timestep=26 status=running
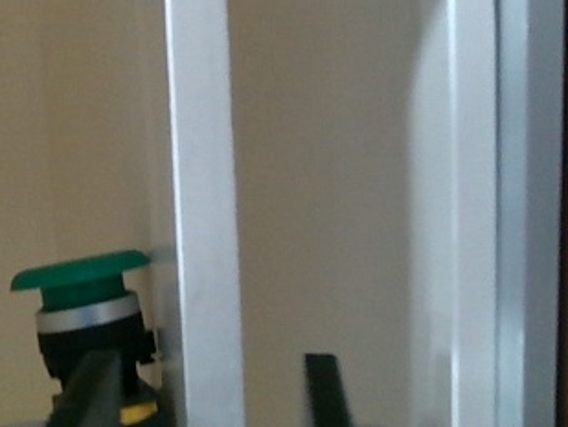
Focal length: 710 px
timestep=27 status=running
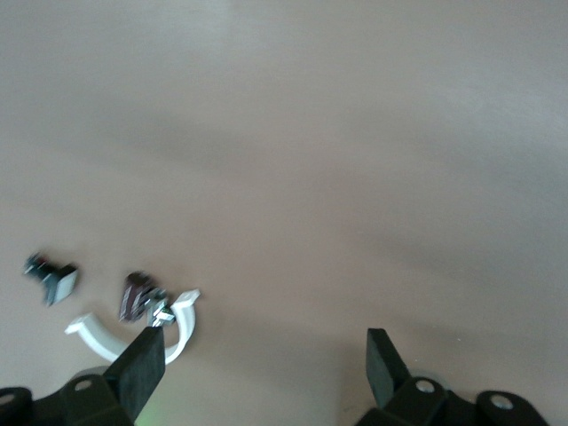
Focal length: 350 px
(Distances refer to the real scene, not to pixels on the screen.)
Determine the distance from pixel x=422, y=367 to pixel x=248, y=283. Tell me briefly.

~246 mm

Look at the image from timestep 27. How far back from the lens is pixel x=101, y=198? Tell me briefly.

Approximately 403 mm.

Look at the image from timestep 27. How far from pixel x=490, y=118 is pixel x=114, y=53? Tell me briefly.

Straight line: 365 mm.

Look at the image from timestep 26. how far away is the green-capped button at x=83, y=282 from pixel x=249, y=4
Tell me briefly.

Around 137 mm.

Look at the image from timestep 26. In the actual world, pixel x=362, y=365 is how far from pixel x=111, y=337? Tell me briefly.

That's roughly 80 mm.

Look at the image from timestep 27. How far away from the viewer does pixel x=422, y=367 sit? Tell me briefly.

Looks like 434 mm.

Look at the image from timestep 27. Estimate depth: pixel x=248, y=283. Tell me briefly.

About 420 mm from the camera.

